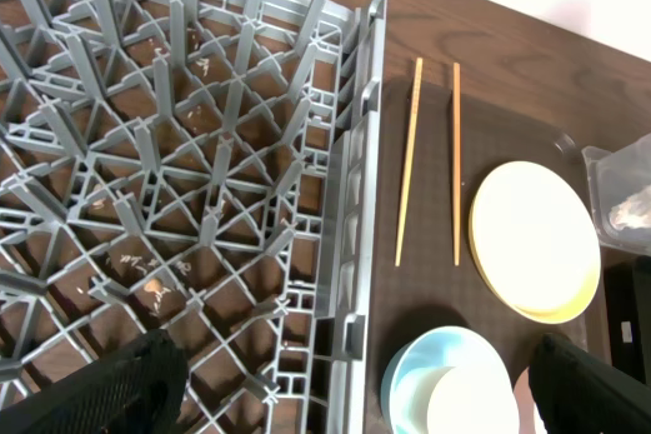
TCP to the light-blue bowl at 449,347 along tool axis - 7.8 in
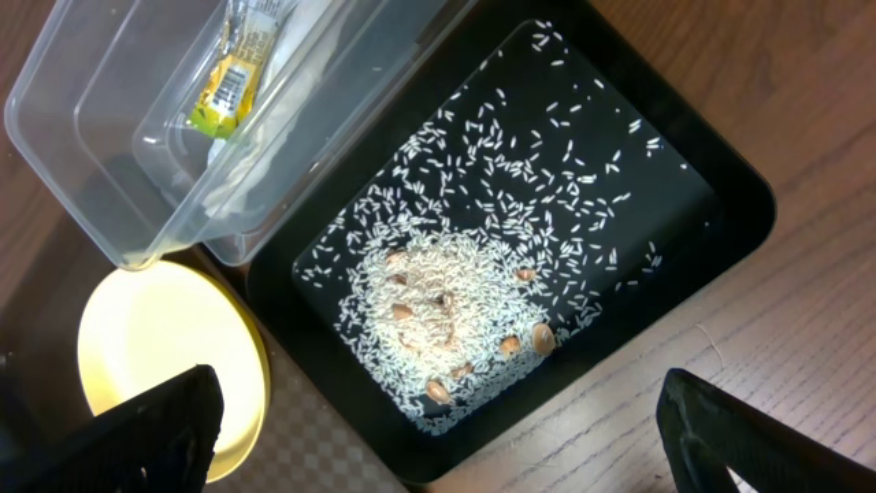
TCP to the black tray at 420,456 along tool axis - 5.9 in
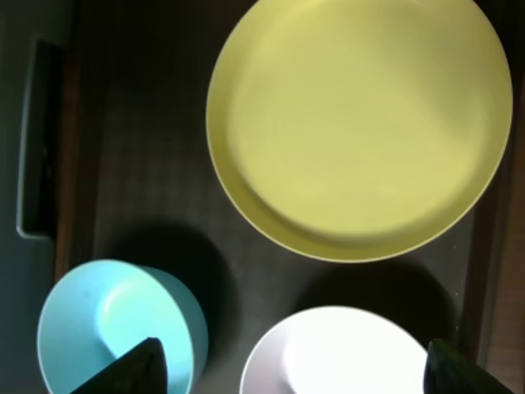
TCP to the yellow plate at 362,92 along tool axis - 8.5 in
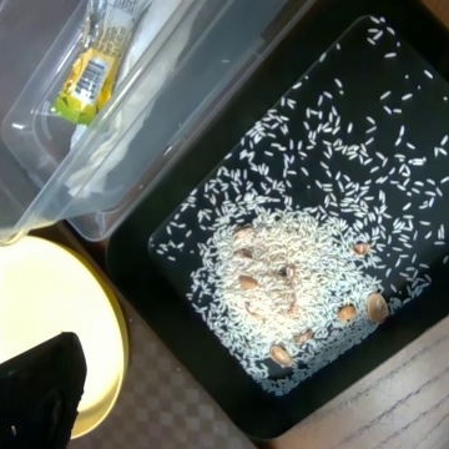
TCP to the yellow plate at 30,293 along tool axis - 9.2 in
